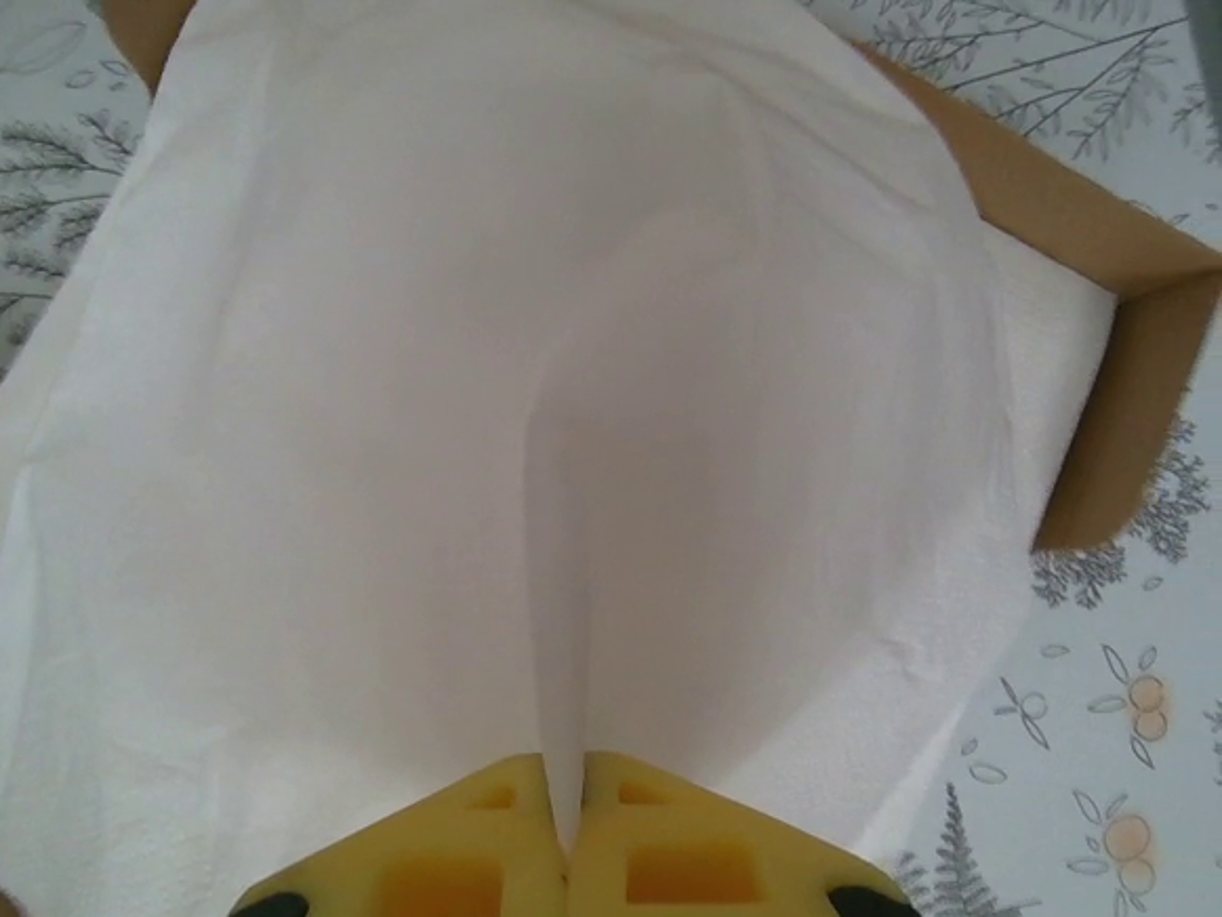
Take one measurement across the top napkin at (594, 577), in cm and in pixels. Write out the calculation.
Real size ≈ 18.6 cm
Opposite edges: (61, 289), (927, 757)
Size in pixels = √((927 - 61)² + (757 - 289)²) = 984 px
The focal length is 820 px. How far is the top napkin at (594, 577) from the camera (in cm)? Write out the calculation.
Depth = focal length · real size / size in pixels = 820 · 18.6 / 984 = 15.5 cm
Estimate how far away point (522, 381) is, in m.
0.15
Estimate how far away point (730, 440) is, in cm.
15.1
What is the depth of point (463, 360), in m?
0.15
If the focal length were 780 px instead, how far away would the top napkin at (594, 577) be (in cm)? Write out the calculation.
Depth = focal length · real size / size in pixels = 780 · 18.6 / 984 = 14.7 cm
